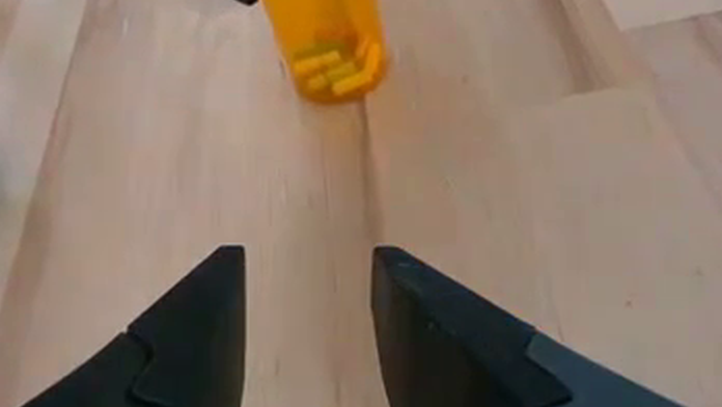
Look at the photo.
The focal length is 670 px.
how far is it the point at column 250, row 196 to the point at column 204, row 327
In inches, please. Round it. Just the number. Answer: 6
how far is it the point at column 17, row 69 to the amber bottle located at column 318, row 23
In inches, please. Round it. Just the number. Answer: 7
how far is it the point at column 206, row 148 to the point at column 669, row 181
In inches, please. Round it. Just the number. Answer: 6
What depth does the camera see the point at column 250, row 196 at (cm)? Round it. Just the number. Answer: 24
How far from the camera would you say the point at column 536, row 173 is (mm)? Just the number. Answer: 223
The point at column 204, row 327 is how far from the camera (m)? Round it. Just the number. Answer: 0.07
